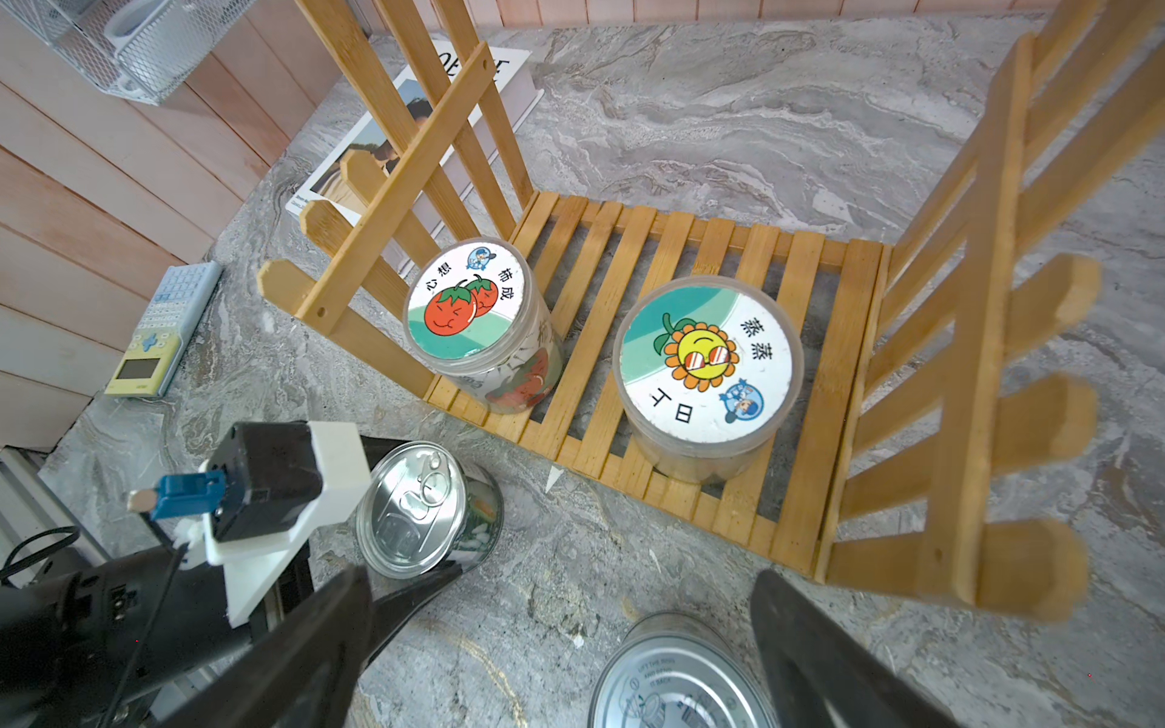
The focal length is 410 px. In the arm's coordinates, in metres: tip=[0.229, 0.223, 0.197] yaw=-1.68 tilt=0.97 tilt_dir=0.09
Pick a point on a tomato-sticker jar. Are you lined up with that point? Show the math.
Tomato-sticker jar: pixel (479, 332)
Going straight down, the gripper lands at: (643, 587)
Gap right in the picture ≈ -0.069 m
Gap up in the picture ≈ 0.117 m
Picture right, in the arm's axes = (cos(yaw), sin(yaw)) = (cos(-1.68), sin(-1.68)) = (-0.109, -0.994)
Picture up, in the arm's axes = (-sin(yaw), cos(yaw)) = (0.994, -0.109)
Move = gap right × picture right + gap up × picture up = -0.069 × (-0.109, -0.994) + 0.117 × (0.994, -0.109) = (0.124, 0.056) m
Goal = tip + move = (0.229, 0.223) + (0.124, 0.056) = (0.353, 0.279) m
Distance to move = √(0.124² + 0.056²) = 0.136 m
Lined up (within 0.02 m)? 0.136 ≥ 0.02, so no
